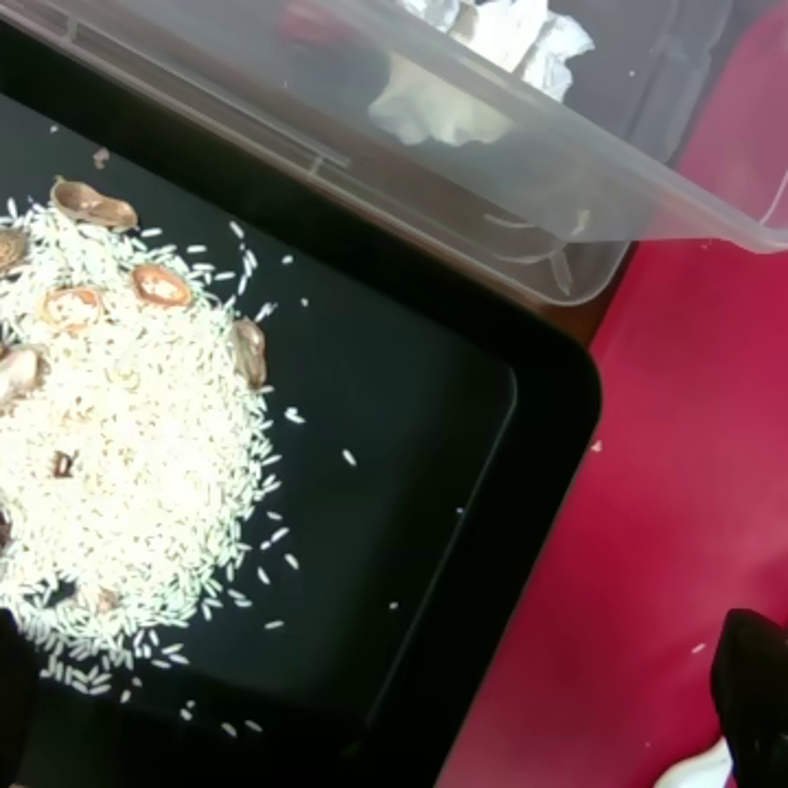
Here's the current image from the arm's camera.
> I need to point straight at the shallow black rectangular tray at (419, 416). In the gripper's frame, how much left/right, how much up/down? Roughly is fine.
right by 16 millimetres, down by 49 millimetres
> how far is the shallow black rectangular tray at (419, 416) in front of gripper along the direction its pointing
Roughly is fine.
approx. 159 millimetres
